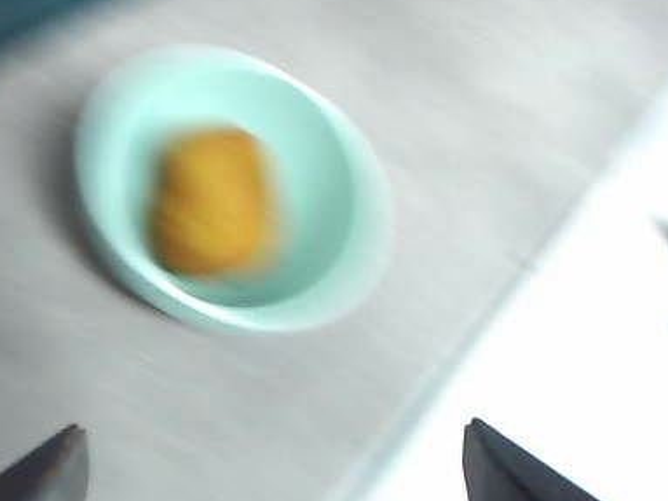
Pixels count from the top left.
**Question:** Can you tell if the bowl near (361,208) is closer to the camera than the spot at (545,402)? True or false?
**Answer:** true

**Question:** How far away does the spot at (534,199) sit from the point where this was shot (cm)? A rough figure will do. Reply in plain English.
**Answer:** The depth of the spot at (534,199) is 47 cm.

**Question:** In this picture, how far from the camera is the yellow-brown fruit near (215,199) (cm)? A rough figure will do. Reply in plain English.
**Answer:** In this image, the depth of the yellow-brown fruit near (215,199) is roughly 31 cm.

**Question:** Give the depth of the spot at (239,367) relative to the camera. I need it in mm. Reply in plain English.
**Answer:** The distance between the lens and the spot at (239,367) is 342 mm.

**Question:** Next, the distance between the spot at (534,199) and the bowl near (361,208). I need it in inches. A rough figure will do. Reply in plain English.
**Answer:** The spot at (534,199) and the bowl near (361,208) sit about 7 in from each other.

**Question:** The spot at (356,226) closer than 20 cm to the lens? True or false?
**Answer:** false

